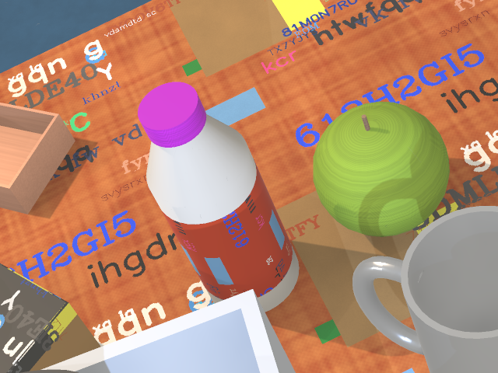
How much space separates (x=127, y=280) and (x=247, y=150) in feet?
0.47

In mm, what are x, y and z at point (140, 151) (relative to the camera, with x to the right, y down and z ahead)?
(-69, -22, 758)

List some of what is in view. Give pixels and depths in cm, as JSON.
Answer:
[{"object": "mug", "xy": [443, 291], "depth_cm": 55.7}]

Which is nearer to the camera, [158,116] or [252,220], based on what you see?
[158,116]

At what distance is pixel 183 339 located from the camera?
0.52 metres

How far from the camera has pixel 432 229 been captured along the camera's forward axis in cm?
52.3

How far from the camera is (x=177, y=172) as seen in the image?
1.886 feet

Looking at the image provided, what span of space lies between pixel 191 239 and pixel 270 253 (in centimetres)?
4.7

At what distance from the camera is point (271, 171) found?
717 mm

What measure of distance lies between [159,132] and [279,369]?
0.426 ft

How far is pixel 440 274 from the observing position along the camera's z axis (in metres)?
0.55

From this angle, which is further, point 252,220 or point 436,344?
point 252,220

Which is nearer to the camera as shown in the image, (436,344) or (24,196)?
(436,344)

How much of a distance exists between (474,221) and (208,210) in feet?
0.43

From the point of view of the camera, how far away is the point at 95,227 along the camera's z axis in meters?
0.73

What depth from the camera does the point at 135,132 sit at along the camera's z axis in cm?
77.0

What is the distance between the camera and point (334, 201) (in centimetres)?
63.2

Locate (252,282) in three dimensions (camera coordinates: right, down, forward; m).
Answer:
(0.002, 0.051, 0.634)
